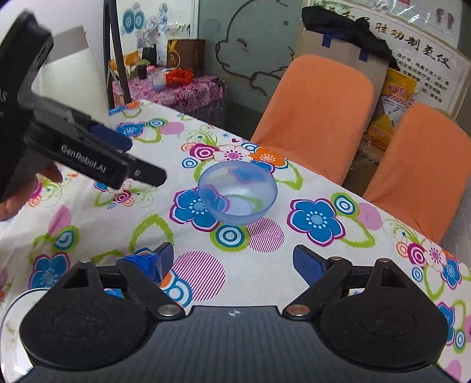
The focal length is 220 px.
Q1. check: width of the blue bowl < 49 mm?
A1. Nope.

